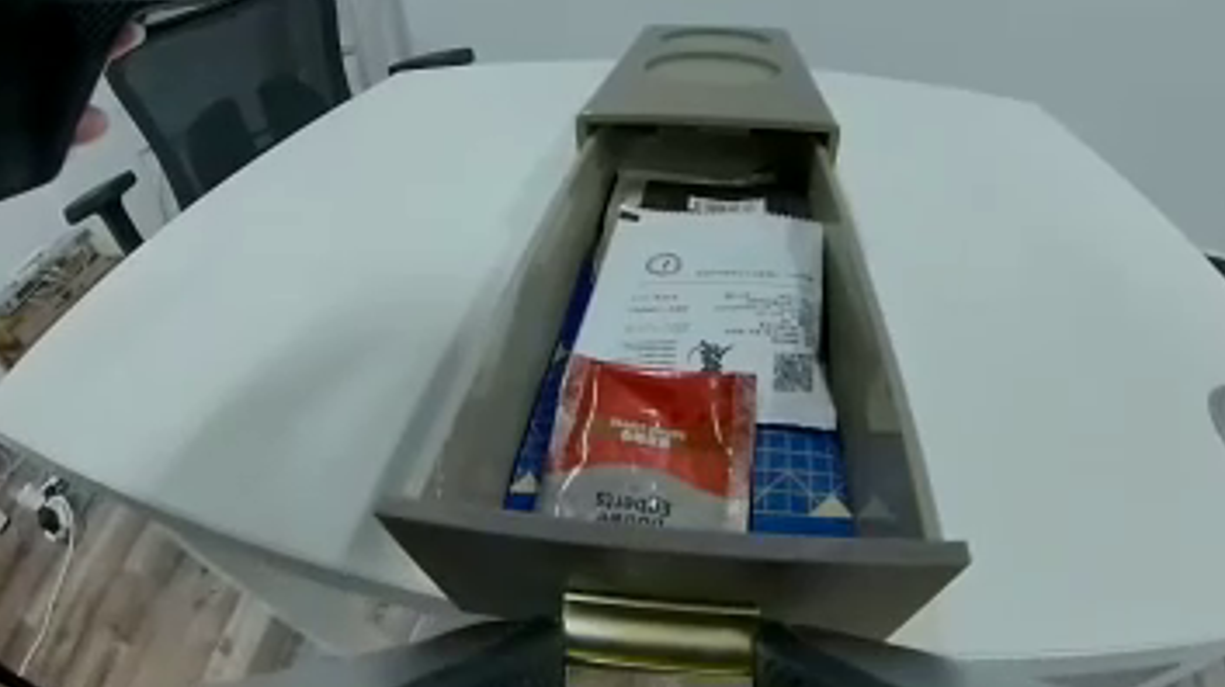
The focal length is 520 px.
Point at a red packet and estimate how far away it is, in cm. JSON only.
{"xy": [650, 438], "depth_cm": 14.4}
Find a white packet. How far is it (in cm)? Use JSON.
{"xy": [709, 293], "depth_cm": 17.8}
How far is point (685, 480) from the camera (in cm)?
13.3
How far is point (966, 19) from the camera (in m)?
1.290
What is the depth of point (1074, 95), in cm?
136.1
